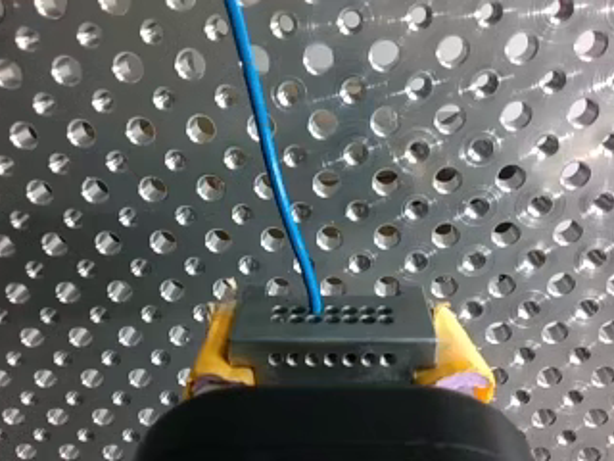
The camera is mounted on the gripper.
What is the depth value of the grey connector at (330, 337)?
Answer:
~11.3 centimetres
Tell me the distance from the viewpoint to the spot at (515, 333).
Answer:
~21.1 centimetres
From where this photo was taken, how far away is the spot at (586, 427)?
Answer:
~22.6 centimetres
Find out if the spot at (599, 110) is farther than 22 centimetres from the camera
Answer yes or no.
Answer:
No
